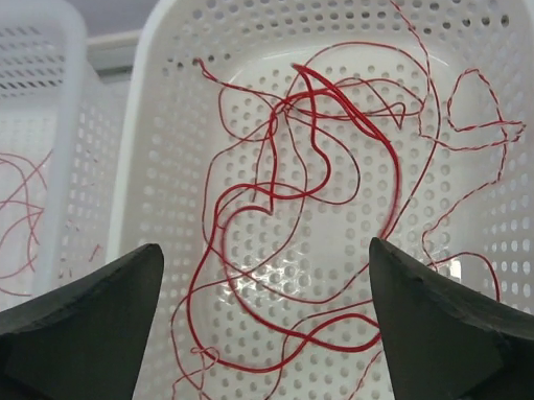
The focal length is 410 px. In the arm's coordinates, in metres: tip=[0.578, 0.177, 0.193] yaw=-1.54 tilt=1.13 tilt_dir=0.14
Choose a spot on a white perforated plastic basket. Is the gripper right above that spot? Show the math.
White perforated plastic basket: at (248, 13)
Going straight down, the gripper lands at: (322, 276)
Error right in the picture ≈ -0.038 m
Error up in the picture ≈ 0.181 m
Picture right, in the arm's axes = (cos(yaw), sin(yaw)) = (cos(-1.54), sin(-1.54)) = (0.031, -1.000)
Picture up, in the arm's axes = (-sin(yaw), cos(yaw)) = (1.000, 0.031)
Move = error right × picture right + error up × picture up = -0.038 × (0.031, -1.000) + 0.181 × (1.000, 0.031) = (0.180, 0.044) m
New position = tip + move = (0.578, 0.177) + (0.180, 0.044) = (0.758, 0.221) m
Length of the move = √(0.180² + 0.044²) = 0.185 m
Lined up (within 0.02 m)? 0.185 ≥ 0.02, so no
